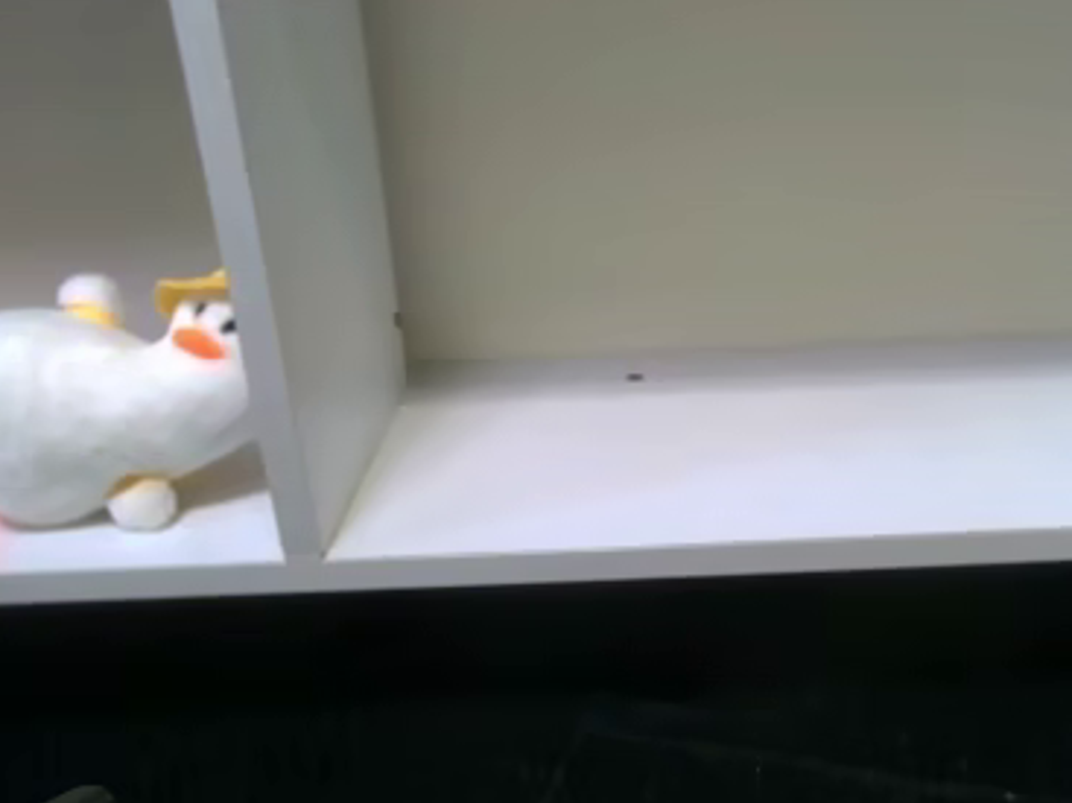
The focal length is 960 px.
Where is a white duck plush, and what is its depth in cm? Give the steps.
Location: (83, 410)
Edges: (19, 310), (27, 523)
Apparent span = √((27 - 19)² + (523 - 310)²) = 213 px
Physical span ≈ 7.4 cm
Distance = focal length · physical span / apparent span = 960 · 7.4 / 213 = 33.4 cm
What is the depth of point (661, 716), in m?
0.371
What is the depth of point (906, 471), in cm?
34.7
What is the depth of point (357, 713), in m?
0.383
